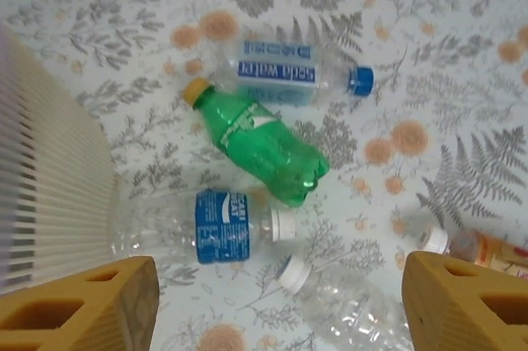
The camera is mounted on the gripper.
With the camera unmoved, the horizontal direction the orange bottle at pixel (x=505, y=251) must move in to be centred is left.
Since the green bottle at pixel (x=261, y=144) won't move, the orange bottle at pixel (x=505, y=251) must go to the left in the image to meet it.
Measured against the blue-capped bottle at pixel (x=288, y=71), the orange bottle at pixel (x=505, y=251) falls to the right in the image.
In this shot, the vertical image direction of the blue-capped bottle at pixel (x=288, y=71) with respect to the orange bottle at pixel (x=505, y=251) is up.
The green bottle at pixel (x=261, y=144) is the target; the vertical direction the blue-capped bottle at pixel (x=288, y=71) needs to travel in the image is down.
